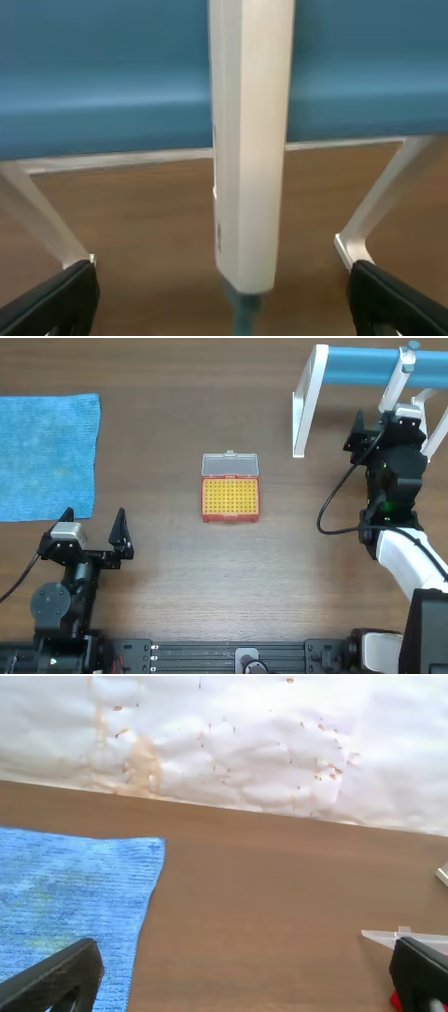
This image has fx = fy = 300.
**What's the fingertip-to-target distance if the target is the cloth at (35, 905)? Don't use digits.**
three hundred twelve millimetres

